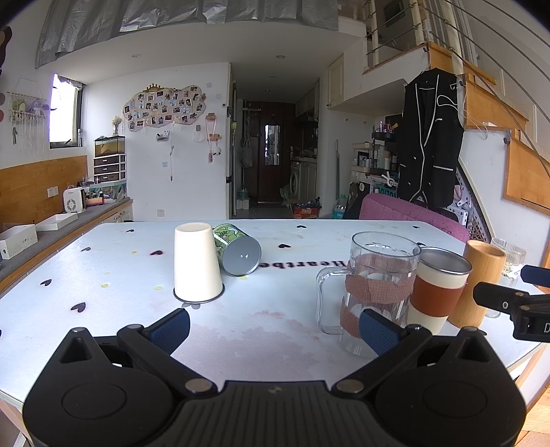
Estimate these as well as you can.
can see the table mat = no
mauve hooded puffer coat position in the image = not in this picture
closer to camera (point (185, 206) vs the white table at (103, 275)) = the white table at (103, 275)
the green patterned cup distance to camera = 0.43 m
